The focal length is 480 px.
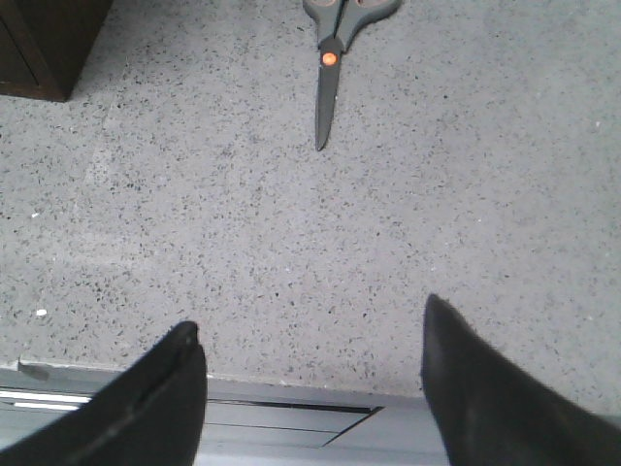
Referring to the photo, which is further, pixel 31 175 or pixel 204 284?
pixel 31 175

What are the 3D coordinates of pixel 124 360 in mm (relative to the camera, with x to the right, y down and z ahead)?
(-95, 72, 250)

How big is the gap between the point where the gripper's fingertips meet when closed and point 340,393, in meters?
0.15

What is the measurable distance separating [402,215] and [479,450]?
0.744 ft

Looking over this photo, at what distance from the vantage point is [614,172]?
1.101 feet

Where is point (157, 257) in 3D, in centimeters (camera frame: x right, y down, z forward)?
(-8.7, 2.1, 27.8)

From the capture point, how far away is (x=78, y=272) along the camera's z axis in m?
0.27

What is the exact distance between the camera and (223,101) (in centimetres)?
33.8

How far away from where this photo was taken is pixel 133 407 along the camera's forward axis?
0.253 feet

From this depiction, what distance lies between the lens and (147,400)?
0.264ft

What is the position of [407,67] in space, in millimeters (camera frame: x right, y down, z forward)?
(77, -119, 369)

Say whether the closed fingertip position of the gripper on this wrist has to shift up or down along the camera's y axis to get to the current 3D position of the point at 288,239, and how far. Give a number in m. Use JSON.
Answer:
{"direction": "up", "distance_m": 0.021}

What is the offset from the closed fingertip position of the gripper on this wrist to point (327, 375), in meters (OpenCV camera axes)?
(0.008, 0.049, 0.138)

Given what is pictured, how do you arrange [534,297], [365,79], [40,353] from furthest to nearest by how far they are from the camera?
[365,79] → [534,297] → [40,353]

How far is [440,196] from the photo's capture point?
1.031 ft

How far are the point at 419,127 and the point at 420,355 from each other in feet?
0.53

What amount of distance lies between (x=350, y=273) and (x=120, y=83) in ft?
0.68

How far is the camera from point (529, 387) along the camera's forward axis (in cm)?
8.0

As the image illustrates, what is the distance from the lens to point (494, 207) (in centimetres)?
31.4

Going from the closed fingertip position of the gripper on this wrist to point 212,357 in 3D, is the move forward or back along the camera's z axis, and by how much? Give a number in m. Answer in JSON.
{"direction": "forward", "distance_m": 0.137}

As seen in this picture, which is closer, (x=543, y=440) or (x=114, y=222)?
(x=543, y=440)

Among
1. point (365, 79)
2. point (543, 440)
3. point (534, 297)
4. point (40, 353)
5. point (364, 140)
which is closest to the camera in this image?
point (543, 440)

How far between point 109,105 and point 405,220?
213 mm

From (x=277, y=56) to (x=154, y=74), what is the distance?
0.09 m

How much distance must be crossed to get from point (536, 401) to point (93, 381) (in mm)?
250

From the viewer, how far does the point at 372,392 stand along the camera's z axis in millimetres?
252

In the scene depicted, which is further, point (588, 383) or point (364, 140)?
point (364, 140)
